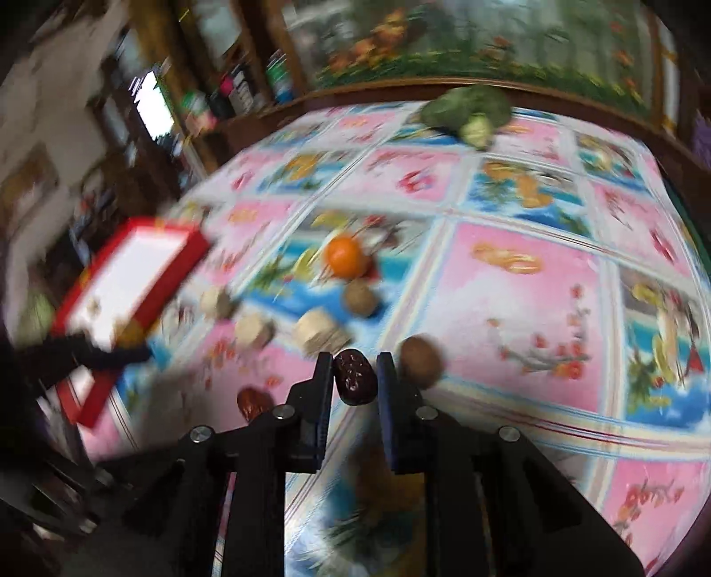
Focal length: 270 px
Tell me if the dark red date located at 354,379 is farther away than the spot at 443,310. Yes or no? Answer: No
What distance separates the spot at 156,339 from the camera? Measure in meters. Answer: 0.207m
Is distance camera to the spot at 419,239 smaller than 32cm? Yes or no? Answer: Yes
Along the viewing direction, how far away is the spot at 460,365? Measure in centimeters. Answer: 13.6cm
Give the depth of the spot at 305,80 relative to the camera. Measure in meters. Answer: 1.133m
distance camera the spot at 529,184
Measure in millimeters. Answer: 223mm
